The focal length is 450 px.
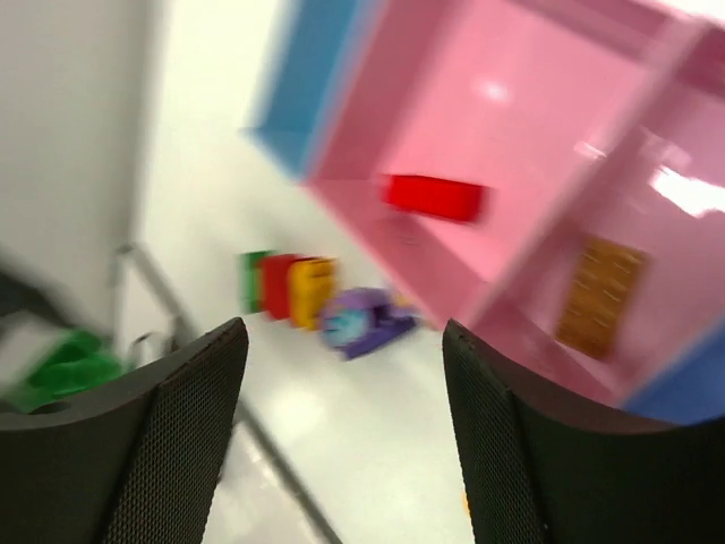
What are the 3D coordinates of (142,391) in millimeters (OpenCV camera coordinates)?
(-42, 22, 85)

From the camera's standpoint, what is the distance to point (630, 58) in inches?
8.73

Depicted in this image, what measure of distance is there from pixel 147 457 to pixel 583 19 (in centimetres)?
27.8

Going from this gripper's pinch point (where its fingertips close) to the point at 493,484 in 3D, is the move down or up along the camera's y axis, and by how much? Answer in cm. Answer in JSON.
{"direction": "down", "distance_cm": 2.7}

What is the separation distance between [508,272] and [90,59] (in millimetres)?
658

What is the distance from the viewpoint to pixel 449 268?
0.29 m

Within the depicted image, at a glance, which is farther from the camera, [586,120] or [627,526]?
[586,120]

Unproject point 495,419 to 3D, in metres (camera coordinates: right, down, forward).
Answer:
(0.028, 0.029, 0.092)

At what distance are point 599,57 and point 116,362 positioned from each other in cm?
28.2

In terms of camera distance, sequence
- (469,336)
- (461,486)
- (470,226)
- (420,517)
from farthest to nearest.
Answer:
(420,517)
(461,486)
(470,226)
(469,336)

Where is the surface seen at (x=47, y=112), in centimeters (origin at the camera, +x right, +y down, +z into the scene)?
(-43.5, -22.9, 60.5)

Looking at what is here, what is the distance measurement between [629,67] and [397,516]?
1.231ft

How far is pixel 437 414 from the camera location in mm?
344

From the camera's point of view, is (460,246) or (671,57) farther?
(460,246)

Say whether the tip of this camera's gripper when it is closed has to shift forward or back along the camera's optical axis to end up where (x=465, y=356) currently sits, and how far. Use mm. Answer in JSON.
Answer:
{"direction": "back", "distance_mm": 32}

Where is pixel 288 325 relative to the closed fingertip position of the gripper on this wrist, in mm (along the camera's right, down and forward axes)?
(-72, 33, 319)

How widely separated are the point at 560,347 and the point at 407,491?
0.20m

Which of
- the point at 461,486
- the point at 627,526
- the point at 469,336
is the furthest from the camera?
the point at 461,486

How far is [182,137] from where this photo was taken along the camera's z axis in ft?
1.91

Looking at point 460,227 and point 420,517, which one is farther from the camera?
point 420,517

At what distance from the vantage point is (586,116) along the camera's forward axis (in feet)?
0.79

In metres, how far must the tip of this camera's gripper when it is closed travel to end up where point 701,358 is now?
0.14

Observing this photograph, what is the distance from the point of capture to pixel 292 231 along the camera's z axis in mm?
442

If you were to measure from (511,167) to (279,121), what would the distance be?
0.595ft

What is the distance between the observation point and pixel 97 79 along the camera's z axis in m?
0.62

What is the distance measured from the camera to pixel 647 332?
0.23 m

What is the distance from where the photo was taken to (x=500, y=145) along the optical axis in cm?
27.6
